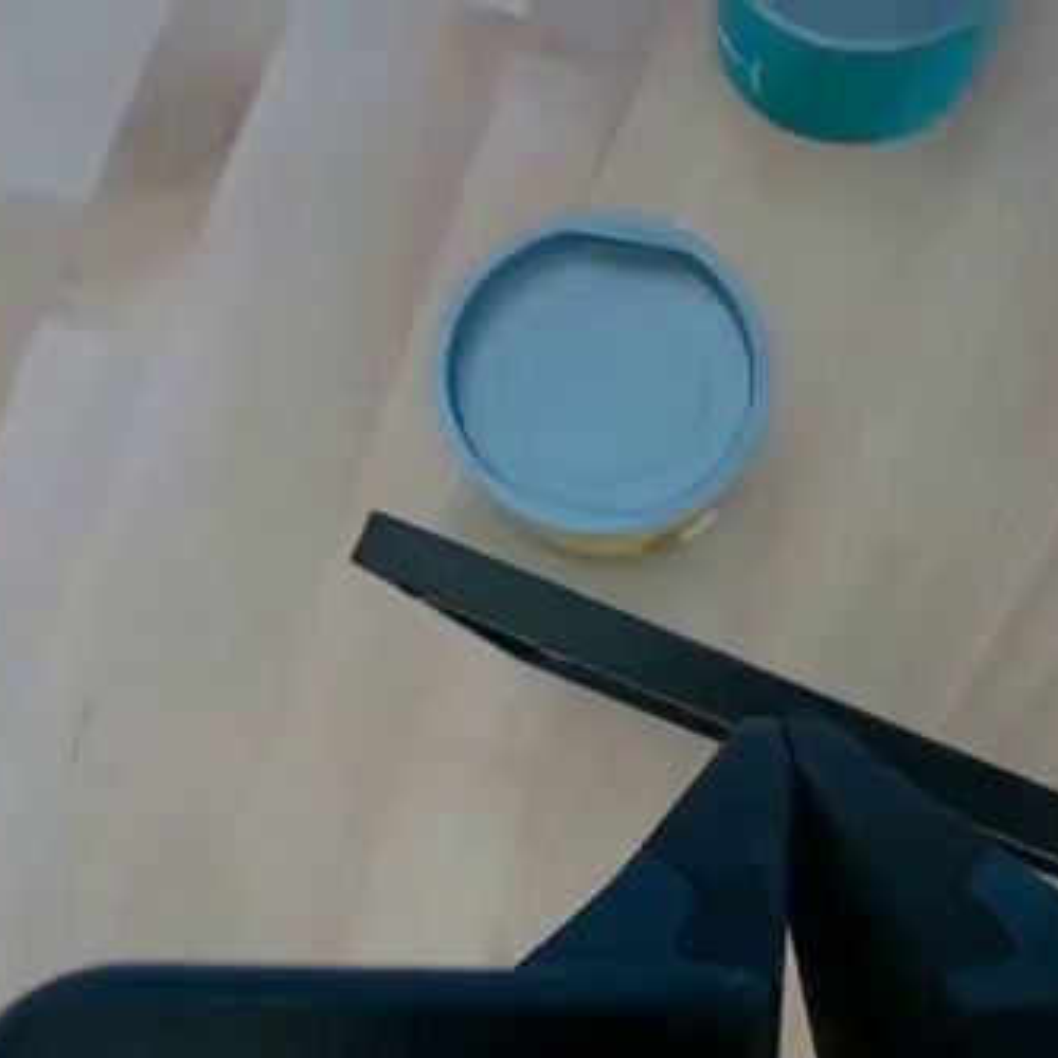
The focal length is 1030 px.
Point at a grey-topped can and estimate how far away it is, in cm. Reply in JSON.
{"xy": [602, 376], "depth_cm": 20.3}
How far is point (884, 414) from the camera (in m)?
0.233
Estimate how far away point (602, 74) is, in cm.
41.2
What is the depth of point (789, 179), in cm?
24.3
